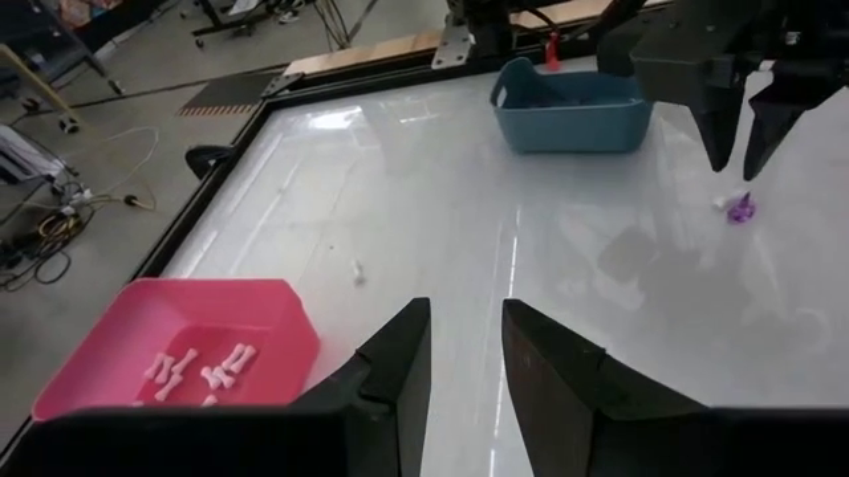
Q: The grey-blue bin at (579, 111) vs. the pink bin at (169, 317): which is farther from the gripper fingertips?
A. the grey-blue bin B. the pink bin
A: B. the pink bin
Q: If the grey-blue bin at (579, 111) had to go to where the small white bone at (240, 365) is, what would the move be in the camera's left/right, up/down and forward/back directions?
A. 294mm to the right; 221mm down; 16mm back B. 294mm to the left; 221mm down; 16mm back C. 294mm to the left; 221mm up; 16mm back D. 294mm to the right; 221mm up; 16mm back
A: B. 294mm to the left; 221mm down; 16mm back
